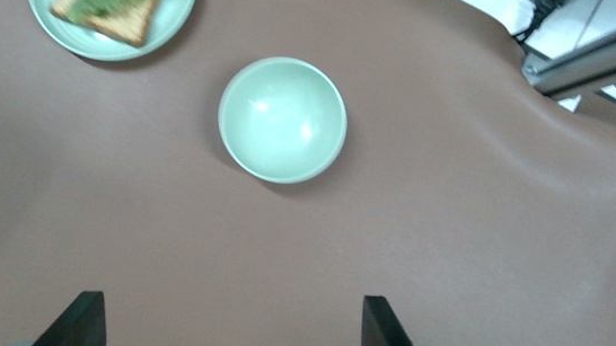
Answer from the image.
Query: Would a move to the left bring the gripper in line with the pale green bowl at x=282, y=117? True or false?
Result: False.
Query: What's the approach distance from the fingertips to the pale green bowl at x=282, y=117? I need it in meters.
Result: 0.36 meters.
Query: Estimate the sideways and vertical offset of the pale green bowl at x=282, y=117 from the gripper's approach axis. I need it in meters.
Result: Right: 0.03 meters / up: 0.07 meters.
